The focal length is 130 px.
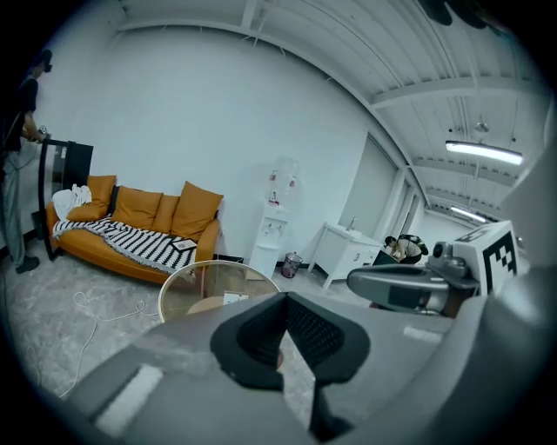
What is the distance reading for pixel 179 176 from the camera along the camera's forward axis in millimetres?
998

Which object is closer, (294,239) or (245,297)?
(245,297)

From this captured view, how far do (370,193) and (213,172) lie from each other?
2.407 m

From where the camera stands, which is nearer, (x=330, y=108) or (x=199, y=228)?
(x=199, y=228)

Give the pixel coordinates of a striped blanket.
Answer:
(131, 239)

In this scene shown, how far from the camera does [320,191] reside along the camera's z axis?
155.2cm

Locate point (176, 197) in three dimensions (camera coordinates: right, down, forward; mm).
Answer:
(-931, -237, 969)

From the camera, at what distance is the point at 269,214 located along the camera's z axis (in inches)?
44.28

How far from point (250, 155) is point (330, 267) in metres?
1.572

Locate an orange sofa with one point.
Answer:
(140,212)

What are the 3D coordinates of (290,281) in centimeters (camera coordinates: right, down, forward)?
(10.5, 68.0, 149.2)

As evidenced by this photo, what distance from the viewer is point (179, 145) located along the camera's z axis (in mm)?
913

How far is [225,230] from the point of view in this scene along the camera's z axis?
1.319 meters

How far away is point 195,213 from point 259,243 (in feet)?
2.064

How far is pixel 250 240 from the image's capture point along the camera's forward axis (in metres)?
1.445

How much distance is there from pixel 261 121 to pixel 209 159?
0.633m

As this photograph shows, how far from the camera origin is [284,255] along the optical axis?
1649mm

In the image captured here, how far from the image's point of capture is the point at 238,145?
3.635 ft

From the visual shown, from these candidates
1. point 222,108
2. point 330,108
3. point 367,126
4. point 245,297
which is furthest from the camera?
point 367,126

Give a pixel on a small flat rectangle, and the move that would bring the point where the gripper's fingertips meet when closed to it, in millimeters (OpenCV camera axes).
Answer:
(183, 246), offset (-727, 108, 715)
